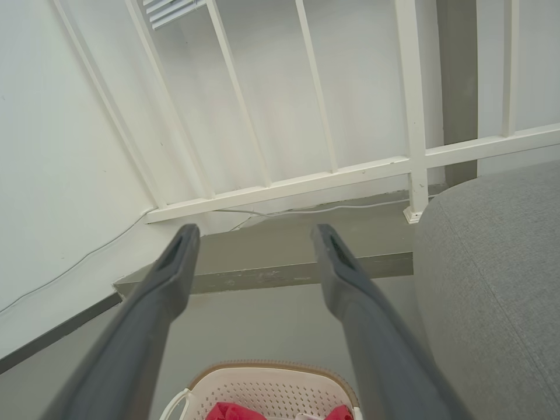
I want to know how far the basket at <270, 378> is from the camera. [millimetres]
Roughly 484 millimeters.
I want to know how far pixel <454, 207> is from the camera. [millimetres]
Roughly 423 millimeters.
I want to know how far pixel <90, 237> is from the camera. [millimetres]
Roughly 868 millimeters.
